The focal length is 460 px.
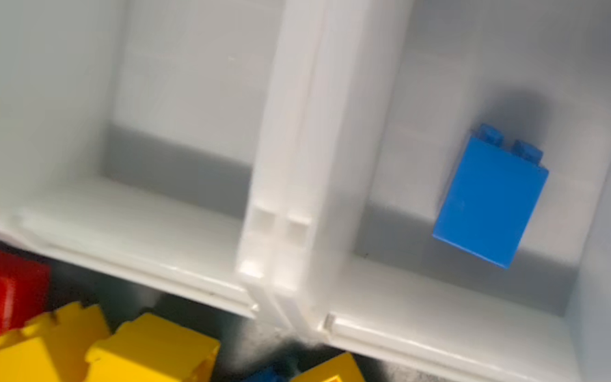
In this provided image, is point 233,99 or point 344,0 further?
point 233,99

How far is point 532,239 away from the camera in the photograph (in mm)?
187

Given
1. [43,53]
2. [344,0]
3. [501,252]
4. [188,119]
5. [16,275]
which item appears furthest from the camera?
[16,275]

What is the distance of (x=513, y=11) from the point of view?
175mm

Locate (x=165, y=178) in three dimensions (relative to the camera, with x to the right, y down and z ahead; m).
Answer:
(-0.059, -0.006, 0.237)

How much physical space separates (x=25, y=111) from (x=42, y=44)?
0.078 ft

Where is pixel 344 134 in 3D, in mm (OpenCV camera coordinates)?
(12, -16, 137)

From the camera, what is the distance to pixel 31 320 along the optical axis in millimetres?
250

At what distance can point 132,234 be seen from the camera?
0.668 feet

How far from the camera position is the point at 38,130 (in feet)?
0.691

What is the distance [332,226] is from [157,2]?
0.130 meters

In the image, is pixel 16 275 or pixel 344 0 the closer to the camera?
pixel 344 0

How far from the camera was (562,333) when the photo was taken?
0.175 meters

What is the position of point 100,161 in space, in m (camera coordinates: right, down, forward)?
(-0.087, -0.013, 0.245)

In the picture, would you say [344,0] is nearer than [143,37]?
Yes

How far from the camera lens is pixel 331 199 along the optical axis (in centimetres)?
14.7

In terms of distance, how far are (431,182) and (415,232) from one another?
0.075ft

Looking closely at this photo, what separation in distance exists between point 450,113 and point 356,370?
0.391ft

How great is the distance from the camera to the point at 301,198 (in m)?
0.136

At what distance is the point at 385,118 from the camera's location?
0.645 feet

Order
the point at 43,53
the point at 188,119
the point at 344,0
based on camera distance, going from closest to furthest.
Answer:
the point at 344,0
the point at 43,53
the point at 188,119

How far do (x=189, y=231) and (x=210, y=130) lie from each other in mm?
44

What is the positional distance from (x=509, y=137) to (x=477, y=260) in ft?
0.177
